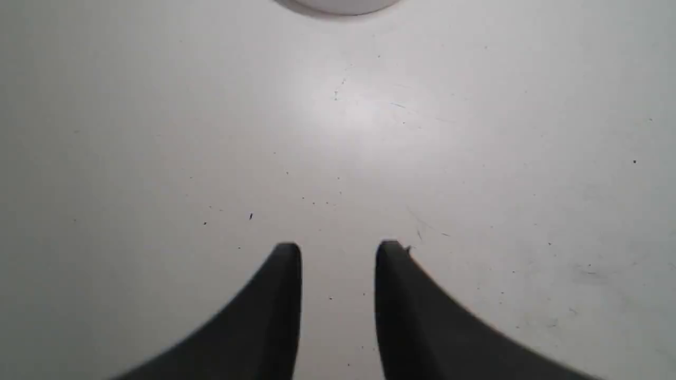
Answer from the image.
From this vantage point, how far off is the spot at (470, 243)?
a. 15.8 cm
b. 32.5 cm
b
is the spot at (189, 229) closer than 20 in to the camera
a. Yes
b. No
a
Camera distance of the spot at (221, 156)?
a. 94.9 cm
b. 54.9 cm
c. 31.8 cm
c
